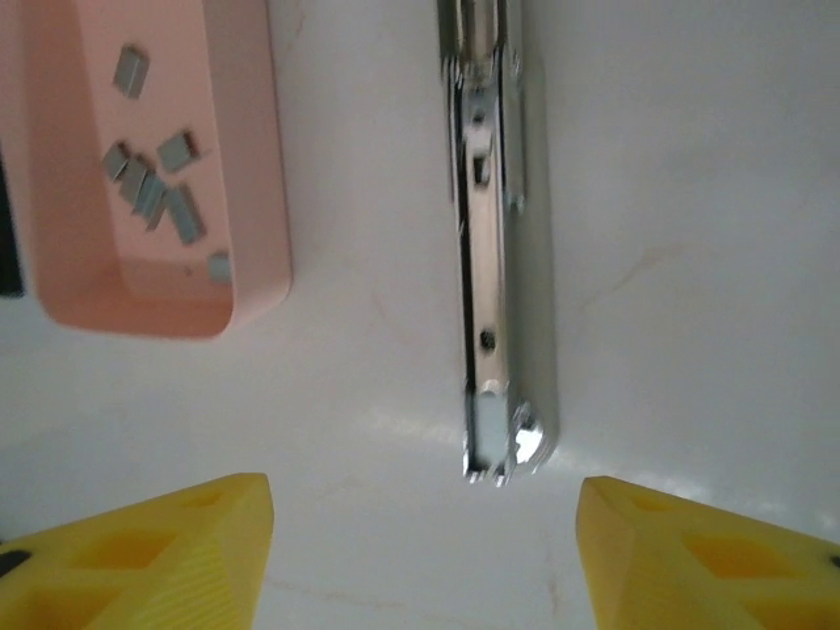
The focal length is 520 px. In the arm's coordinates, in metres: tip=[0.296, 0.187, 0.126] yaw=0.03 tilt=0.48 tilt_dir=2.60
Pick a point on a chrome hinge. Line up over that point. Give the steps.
Chrome hinge: at (512, 433)
Spot straight below the gripper: (543, 347)
Error right in the picture ≈ -0.004 m
Error up in the picture ≈ -0.025 m
Picture right, in the arm's axes = (cos(yaw), sin(yaw)) = (cos(0.03), sin(0.03)) = (1.000, 0.030)
Picture up, in the arm's axes = (-sin(yaw), cos(yaw)) = (-0.030, 1.000)
Move = error right × picture right + error up × picture up = -0.004 × (1.000, 0.030) + (-0.025) × (-0.030, 1.000) = (-0.003, -0.025) m
Goal = tip + move = (0.296, 0.187) + (-0.003, -0.025) = (0.293, 0.162) m
Length of the move = √((-0.003)² + (-0.025)²) = 0.025 m
Lined up before the move (within 0.02 m)? 0.025 ≥ 0.02, so no
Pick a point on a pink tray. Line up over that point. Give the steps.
Pink tray: at (109, 276)
Spot straight below the gripper: (543, 347)
Error right in the picture ≈ -0.227 m
Error up in the picture ≈ 0.014 m
Picture right, in the arm's axes = (cos(yaw), sin(yaw)) = (cos(0.03), sin(0.03)) = (1.000, 0.030)
Picture up, in the arm's axes = (-sin(yaw), cos(yaw)) = (-0.030, 1.000)
Move = error right × picture right + error up × picture up = -0.227 × (1.000, 0.030) + 0.014 × (-0.030, 1.000) = (-0.227, 0.007) m
Goal = tip + move = (0.296, 0.187) + (-0.227, 0.007) = (0.069, 0.194) m
Length of the move = √((-0.227)² + 0.007²) = 0.227 m
Lined up before the move (within 0.02 m)? 0.227 ≥ 0.02, so no
